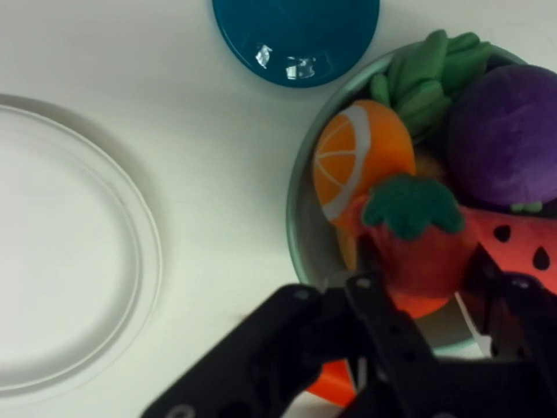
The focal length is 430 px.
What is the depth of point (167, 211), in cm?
26.5
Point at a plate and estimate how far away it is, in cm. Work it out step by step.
Location: (50, 249)
Edge pixels: (62, 124), (62, 392)
Size in pixels = 392 − 124 = 268 px
Physical size ≈ 16.8 cm
Depth = focal length × physical size ÷ size in pixels = 430 × 16.8 ÷ 268 = 27.0 cm
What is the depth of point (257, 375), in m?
0.092
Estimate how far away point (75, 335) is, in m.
0.264
